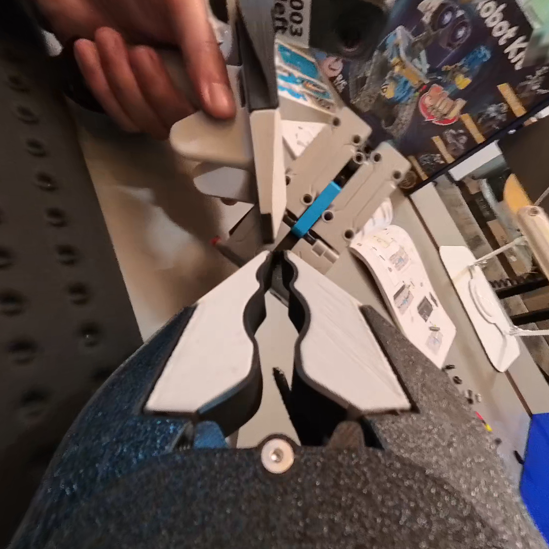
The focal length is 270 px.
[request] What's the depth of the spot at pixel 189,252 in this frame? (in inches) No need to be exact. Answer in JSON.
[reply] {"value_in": 8}
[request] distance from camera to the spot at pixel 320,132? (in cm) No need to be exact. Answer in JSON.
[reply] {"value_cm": 16}
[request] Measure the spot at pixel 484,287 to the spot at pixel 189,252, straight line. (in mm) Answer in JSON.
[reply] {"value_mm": 567}
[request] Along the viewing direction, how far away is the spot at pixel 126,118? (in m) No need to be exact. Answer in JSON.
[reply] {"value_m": 0.18}
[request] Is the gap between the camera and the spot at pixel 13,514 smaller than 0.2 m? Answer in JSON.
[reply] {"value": true}
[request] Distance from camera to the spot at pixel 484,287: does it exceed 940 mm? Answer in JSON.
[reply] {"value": false}
